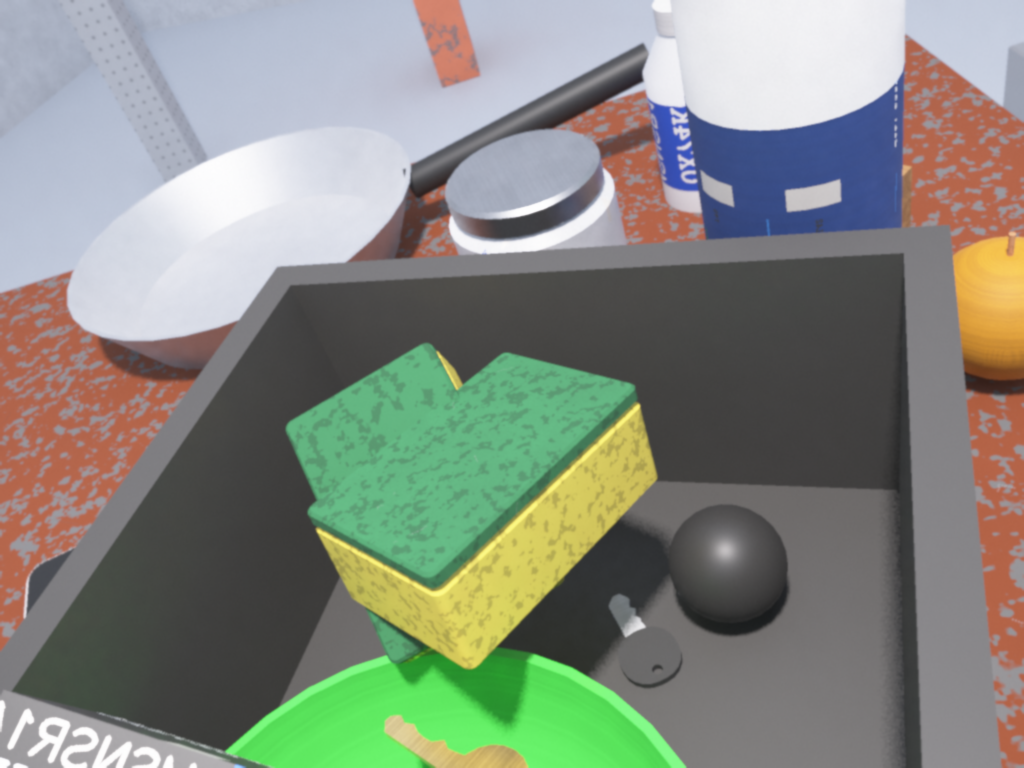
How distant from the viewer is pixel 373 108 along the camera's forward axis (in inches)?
103.95

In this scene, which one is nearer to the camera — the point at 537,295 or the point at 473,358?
the point at 537,295

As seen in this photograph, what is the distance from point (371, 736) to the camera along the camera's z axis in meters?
0.307

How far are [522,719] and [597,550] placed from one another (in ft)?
0.324

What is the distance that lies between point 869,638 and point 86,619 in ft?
0.856

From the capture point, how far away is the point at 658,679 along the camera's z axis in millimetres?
328

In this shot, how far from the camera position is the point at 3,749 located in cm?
19.3

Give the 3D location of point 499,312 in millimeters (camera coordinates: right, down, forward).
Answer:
(-5, -28, 354)

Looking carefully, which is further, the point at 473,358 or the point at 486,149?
the point at 486,149

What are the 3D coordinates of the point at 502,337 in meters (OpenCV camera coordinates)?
(-0.004, -0.019, 0.363)

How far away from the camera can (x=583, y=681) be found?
0.899 ft

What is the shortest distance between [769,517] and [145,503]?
0.237m

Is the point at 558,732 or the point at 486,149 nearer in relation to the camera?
the point at 558,732

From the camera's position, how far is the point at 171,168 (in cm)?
259.8

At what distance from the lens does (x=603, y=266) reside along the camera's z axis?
1.069 feet

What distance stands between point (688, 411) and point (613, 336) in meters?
0.047

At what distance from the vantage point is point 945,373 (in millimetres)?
248

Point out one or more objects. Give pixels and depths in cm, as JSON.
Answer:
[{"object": "ball", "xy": [728, 563], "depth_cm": 31.5}, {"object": "key", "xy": [644, 648], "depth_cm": 33.9}]
